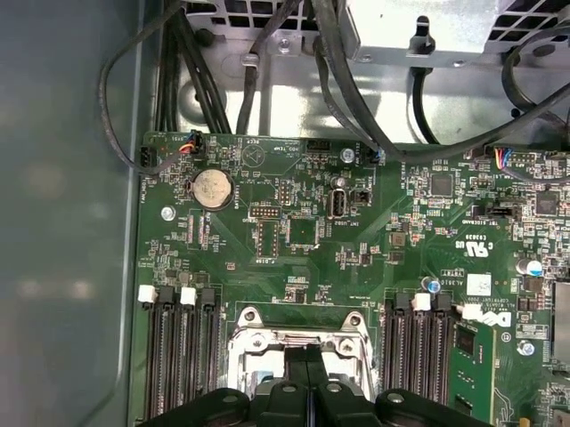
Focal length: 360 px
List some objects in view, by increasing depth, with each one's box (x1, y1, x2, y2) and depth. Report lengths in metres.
black cable: [313, 0, 570, 163]; 0.121 m
black cable: [501, 167, 570, 185]; 0.173 m
black USB port: [329, 189, 347, 219]; 0.178 m
black cable: [501, 24, 570, 133]; 0.179 m
black memory slot: [428, 313, 452, 405]; 0.183 m
black memory slot: [408, 312, 431, 397]; 0.184 m
black memory slot: [144, 307, 160, 420]; 0.184 m
black memory slot: [183, 307, 201, 403]; 0.185 m
black memory slot: [204, 304, 220, 392]; 0.185 m
black memory slot: [380, 310, 394, 390]; 0.185 m
green motherboard: [130, 133, 570, 426]; 0.189 m
black cable: [179, 11, 232, 134]; 0.194 m
black cable: [174, 11, 221, 133]; 0.199 m
black cable: [411, 68, 440, 145]; 0.200 m
black cable: [236, 0, 301, 134]; 0.205 m
black cable: [165, 31, 180, 132]; 0.206 m

